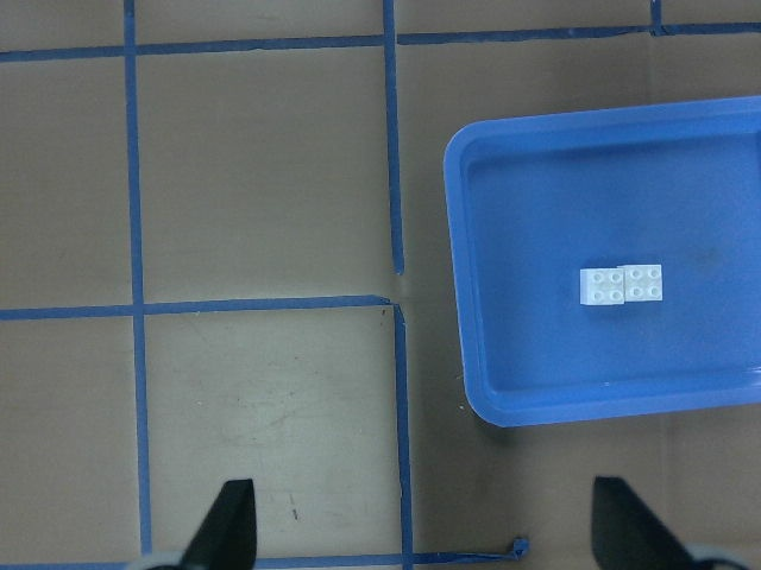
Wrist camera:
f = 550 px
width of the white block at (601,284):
0.037 meters.
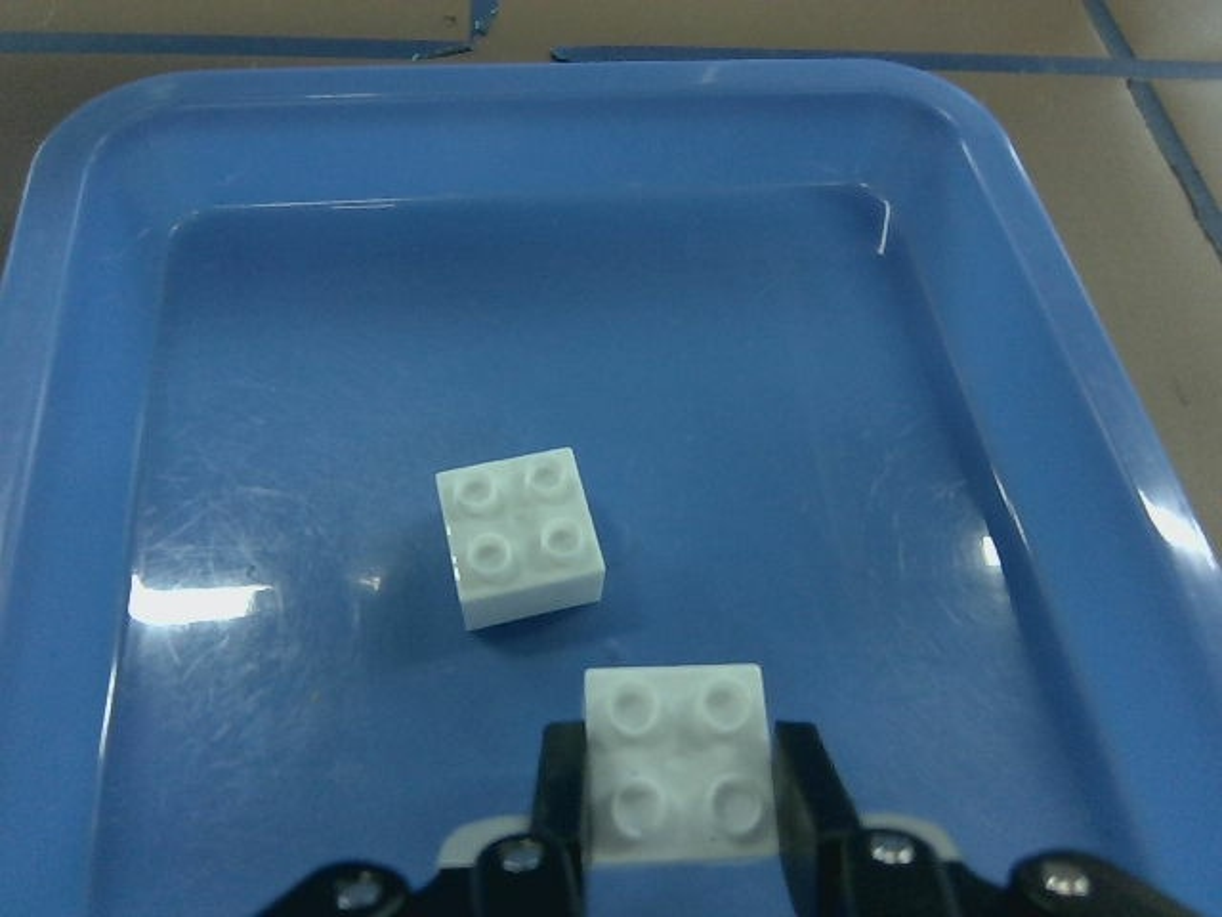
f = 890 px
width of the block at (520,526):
0.031 meters.
